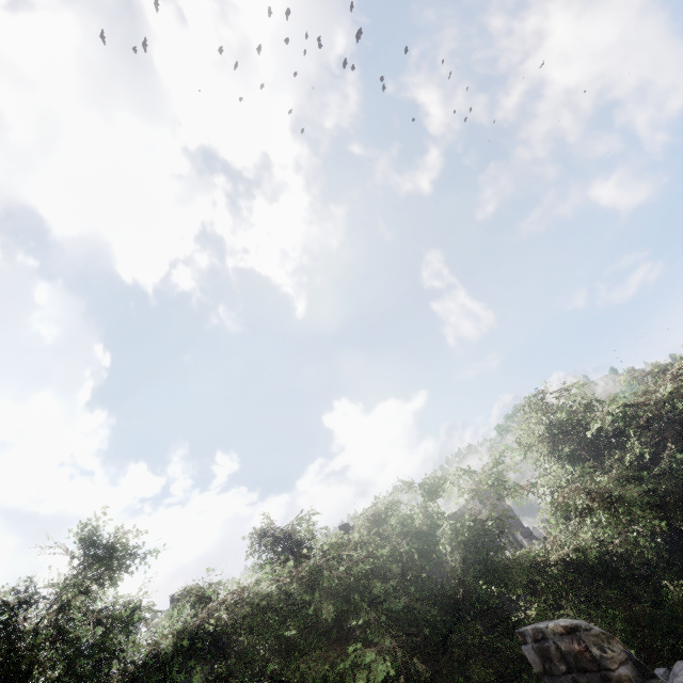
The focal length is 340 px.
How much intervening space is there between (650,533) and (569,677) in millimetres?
9886

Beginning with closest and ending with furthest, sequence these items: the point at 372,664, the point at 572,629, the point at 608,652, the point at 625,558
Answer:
1. the point at 608,652
2. the point at 572,629
3. the point at 372,664
4. the point at 625,558

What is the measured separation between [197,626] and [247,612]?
3.93 feet

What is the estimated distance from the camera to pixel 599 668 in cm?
407

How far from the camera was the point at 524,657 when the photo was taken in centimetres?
944

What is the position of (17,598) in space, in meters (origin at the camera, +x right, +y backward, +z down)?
(-5.55, -5.85, 4.39)

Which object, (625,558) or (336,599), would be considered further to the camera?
(625,558)

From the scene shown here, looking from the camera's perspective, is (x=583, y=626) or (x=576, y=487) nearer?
(x=583, y=626)

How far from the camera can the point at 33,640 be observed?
17.7 feet

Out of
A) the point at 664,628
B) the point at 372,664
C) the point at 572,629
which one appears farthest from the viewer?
the point at 664,628

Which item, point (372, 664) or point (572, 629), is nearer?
point (572, 629)

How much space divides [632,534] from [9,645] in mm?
15715

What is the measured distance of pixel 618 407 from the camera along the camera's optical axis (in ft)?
33.0

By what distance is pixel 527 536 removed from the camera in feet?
71.7

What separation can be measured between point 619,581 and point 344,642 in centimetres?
1125

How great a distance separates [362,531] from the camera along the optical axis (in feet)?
40.9

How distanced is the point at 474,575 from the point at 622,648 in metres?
4.22

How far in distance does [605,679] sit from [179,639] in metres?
6.67

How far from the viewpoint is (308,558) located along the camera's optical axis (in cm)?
1109

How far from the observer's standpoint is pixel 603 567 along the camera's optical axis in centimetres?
1234

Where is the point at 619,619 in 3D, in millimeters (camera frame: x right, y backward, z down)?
(7479, -9188, 7479)

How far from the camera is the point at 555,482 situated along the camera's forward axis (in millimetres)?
13516

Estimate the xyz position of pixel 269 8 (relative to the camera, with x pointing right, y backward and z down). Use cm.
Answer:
(-1250, -5925, -5786)
